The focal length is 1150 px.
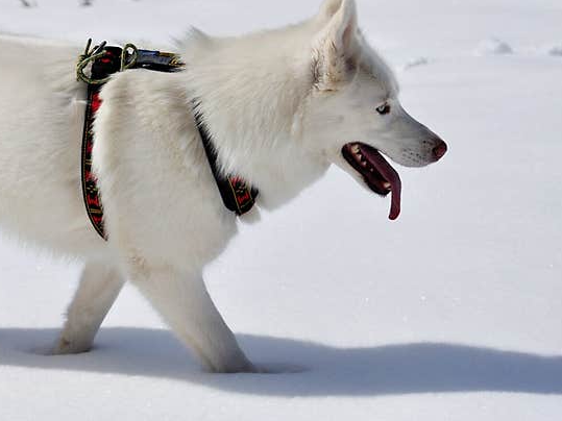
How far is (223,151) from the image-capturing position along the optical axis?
3.90m

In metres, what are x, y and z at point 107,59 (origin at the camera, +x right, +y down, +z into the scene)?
(-0.62, -0.54, 4.10)

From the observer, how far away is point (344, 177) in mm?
6236

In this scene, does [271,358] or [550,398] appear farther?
[271,358]

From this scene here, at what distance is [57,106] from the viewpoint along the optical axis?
4.05m

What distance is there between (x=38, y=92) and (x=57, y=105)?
3.6 inches

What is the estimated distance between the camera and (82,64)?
4.06 meters

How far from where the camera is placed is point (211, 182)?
3.96 meters

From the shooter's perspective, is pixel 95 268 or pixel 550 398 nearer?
pixel 550 398

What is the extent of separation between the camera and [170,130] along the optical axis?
3939mm

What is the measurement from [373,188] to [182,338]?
859 mm

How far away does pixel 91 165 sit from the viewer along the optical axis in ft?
13.0

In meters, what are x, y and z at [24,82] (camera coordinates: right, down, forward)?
(-0.92, -0.46, 4.08)

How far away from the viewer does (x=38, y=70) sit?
13.5ft

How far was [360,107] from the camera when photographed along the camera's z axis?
3888 mm

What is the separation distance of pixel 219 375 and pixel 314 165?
802 millimetres

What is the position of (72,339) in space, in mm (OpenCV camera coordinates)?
(-819, 507, 4495)

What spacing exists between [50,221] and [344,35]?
126 centimetres

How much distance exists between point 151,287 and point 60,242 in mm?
429

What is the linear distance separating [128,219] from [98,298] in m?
0.65
